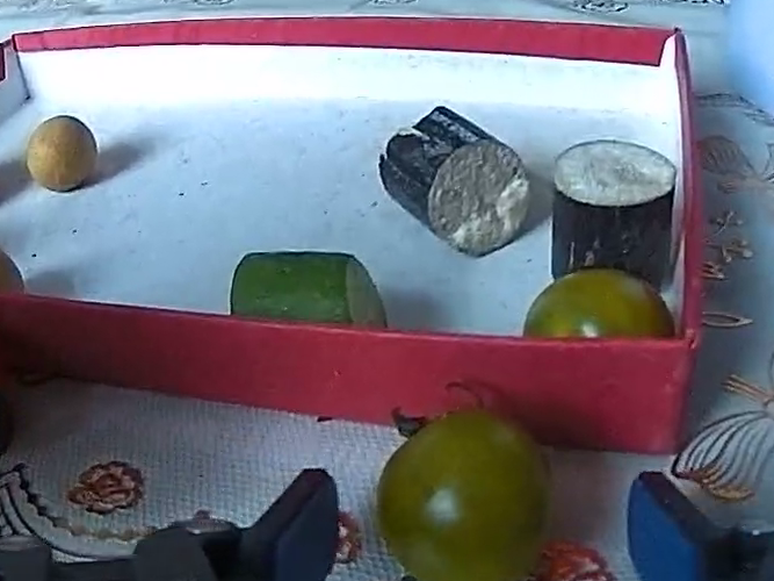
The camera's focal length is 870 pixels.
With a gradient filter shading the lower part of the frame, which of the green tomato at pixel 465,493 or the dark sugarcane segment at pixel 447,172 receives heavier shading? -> The green tomato
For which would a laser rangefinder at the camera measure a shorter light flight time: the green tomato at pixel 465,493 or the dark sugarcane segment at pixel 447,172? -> The green tomato
